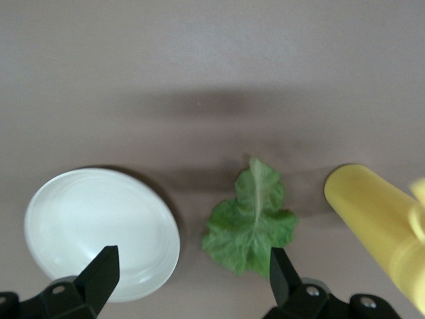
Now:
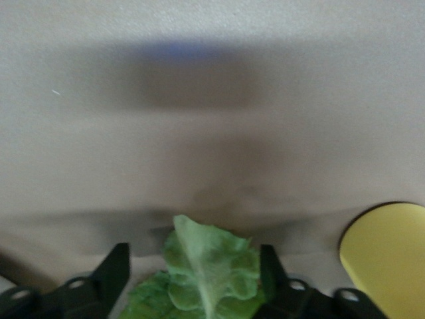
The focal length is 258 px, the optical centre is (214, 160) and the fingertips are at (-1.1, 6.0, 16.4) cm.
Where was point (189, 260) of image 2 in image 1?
[254, 180]
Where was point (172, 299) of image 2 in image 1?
[239, 209]
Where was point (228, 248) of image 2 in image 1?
[270, 178]
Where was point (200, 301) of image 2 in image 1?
[253, 209]
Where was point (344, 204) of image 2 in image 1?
[326, 164]
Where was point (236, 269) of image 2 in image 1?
[272, 191]
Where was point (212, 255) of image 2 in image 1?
[264, 179]
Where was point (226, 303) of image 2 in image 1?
[266, 211]
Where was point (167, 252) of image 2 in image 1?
[238, 183]
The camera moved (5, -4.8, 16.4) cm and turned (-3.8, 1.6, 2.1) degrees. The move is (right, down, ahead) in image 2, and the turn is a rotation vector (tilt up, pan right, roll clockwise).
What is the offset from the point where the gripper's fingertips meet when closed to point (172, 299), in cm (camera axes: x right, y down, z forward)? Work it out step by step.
Match in image 1: (239, 209)
Lens distortion: small
With the camera's turn undone = (239, 209) rotated by (3.8, -1.6, -2.1) degrees = (233, 191)
Parallax in y = 191 - 299 = -108 px
Pixels from centre = 191 - 160 = 31 px
Depth = (focal length * move down - pixels from centre * move ahead) / parallax = (258 * (-4.8) - 31 * 16.4) / (-108) = (-1238.4 - 508.4) / (-108) = -1746.8 / (-108) = 16.2 cm
Right of the camera = (x - centre x) * depth / focal length = (172 - 214) * 16.2 / 258 = -2.6 cm
Down from the camera = (y - centre y) * depth / focal length = (299 - 160) * 16.2 / 258 = 8.7 cm
From the fingertips = (right, down, depth) - fingertips = (-2.6, 8.7, 16.2) - (-1.1, 6.0, 16.4) = (-1.5, 2.7, -0.2) cm
Is that point where the fingertips would close? no
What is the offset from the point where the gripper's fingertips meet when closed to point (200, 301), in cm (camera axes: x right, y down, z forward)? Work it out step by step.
Match in image 1: (253, 209)
Lens distortion: small
With the camera's turn undone = (253, 209) rotated by (3.8, -1.6, -2.1) degrees = (247, 190)
Parallax in y = 190 - 301 = -111 px
Pixels from centre = 190 - 160 = 30 px
Depth = (focal length * move down - pixels from centre * move ahead) / parallax = (258 * (-4.8) - 30 * 16.4) / (-111) = (-1238.4 - 492) / (-111) = -1730.4 / (-111) = 15.6 cm
Right of the camera = (x - centre x) * depth / focal length = (200 - 214) * 15.6 / 258 = -0.8 cm
Down from the camera = (y - centre y) * depth / focal length = (301 - 160) * 15.6 / 258 = 8.5 cm
From the fingertips = (right, down, depth) - fingertips = (-0.8, 8.5, 15.6) - (-1.1, 6.0, 16.4) = (0.3, 2.5, -0.8) cm
Is that point where the fingertips would close? no
